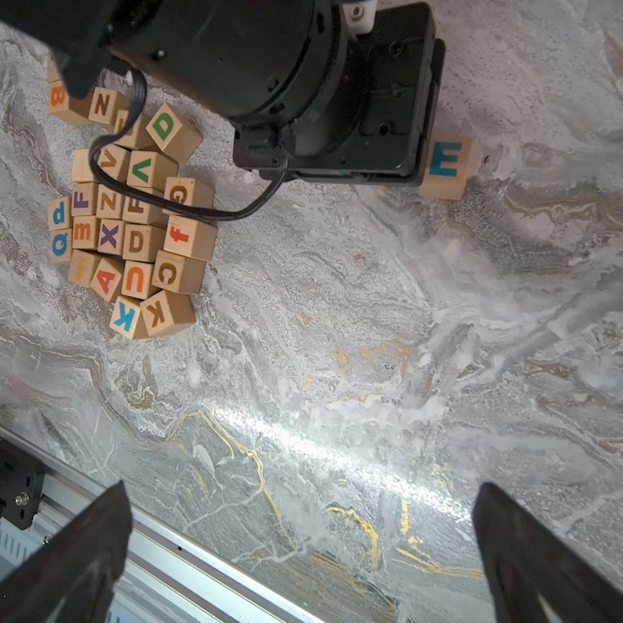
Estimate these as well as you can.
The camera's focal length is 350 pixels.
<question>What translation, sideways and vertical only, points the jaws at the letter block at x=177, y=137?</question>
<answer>10.6 centimeters left; 7.4 centimeters up.</answer>
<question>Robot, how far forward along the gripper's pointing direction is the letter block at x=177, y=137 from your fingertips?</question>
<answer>Roughly 27.0 centimeters.</answer>
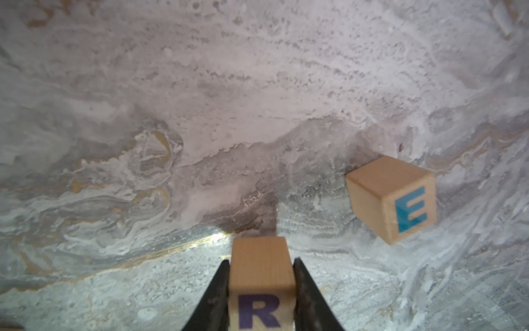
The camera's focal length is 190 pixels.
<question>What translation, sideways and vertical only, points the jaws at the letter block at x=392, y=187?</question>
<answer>6.2 centimeters right; 3.8 centimeters up.</answer>
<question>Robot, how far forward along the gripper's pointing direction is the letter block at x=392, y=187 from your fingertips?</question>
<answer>Roughly 1.2 centimeters.</answer>
